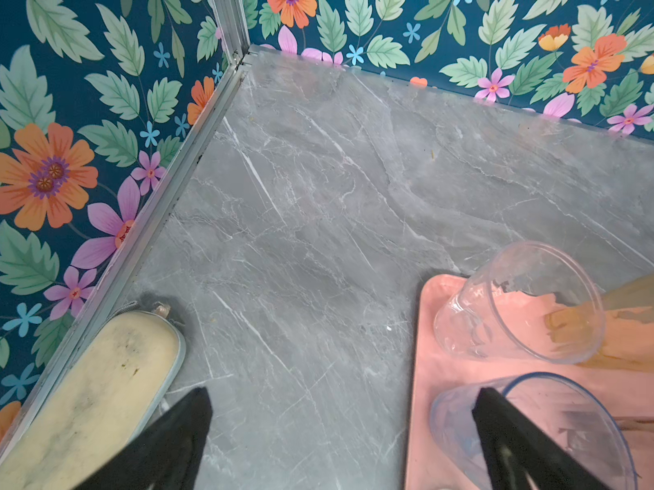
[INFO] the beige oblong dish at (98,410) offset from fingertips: 8 in left / 5 in down / 3 in forward
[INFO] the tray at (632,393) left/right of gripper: Right
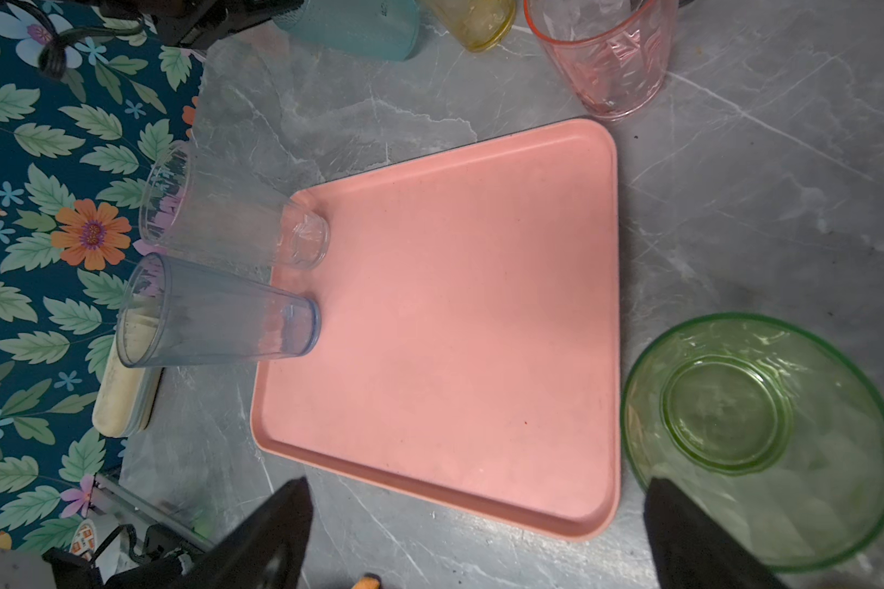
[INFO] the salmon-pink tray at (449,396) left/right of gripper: Left
